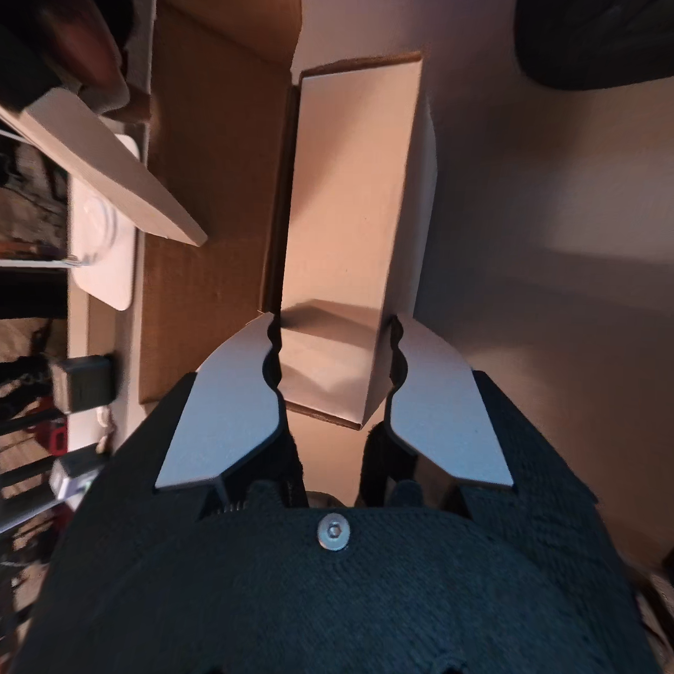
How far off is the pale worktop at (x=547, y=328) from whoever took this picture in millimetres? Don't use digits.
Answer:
One hundred eighty-three millimetres.
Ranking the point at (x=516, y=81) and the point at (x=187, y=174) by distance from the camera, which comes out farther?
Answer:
The point at (x=516, y=81).
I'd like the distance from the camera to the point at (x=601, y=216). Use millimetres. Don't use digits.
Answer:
One hundred sixty-four millimetres.
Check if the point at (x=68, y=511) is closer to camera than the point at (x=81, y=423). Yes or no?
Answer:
No.
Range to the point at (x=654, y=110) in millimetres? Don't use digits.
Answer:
One hundred fifty millimetres.
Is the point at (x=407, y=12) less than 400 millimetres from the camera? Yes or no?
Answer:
Yes.
